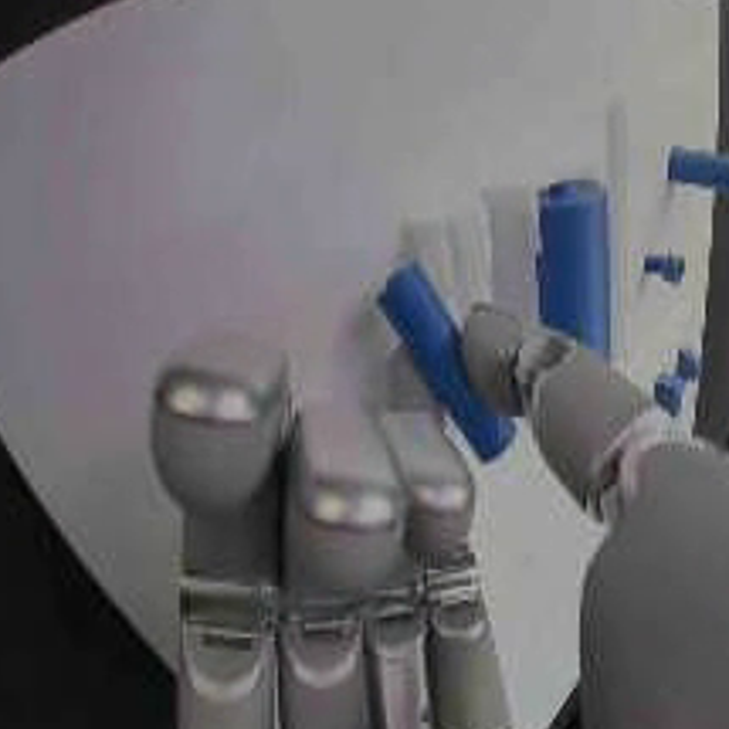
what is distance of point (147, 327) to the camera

Around 101 millimetres.

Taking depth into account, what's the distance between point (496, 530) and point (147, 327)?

They're about 149 millimetres apart.

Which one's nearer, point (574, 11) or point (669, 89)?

The closer one is point (574, 11).

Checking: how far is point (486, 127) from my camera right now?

Somewhere near 138 millimetres.

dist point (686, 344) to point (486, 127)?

About 240 millimetres apart.

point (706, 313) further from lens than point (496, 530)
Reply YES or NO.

YES

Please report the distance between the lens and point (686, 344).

274 millimetres or so.

